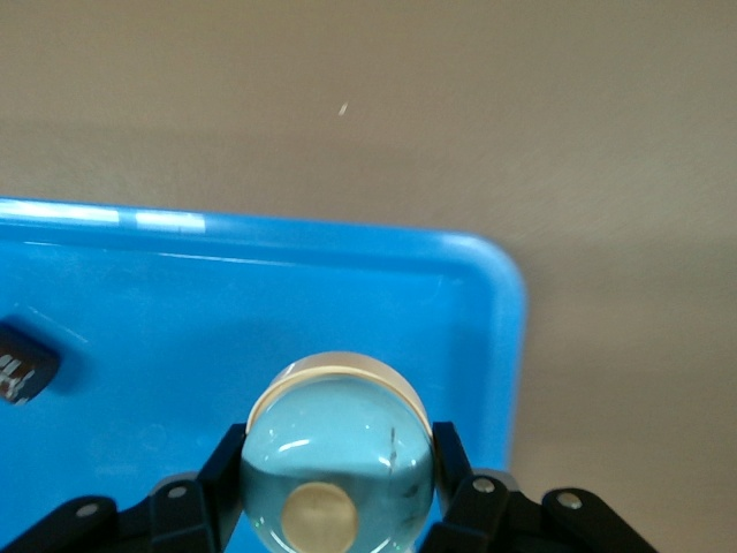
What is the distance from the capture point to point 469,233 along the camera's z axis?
0.245 m

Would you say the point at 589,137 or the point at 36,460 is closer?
the point at 589,137

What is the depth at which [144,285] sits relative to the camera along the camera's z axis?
0.251m

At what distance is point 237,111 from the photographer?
241 millimetres

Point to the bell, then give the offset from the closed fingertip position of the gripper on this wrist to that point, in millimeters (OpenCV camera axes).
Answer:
(336, 456), offset (2, -12, -45)

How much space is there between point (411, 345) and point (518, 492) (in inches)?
5.32

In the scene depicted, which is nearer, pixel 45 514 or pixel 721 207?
pixel 721 207

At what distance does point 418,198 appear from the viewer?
243mm

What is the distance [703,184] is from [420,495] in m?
0.230

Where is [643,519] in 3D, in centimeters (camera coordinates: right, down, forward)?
(16.0, 14.2, 26.0)

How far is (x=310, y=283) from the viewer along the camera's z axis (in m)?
0.248

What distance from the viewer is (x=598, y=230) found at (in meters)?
0.243

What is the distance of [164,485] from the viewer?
0.373ft

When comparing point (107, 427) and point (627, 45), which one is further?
point (107, 427)

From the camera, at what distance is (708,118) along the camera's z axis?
23.4 centimetres

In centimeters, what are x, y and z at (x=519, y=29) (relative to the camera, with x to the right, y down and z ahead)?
(7.8, -13.1, 23.3)

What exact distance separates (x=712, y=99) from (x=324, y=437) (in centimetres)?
26.2

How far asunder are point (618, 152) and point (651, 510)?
0.208 metres
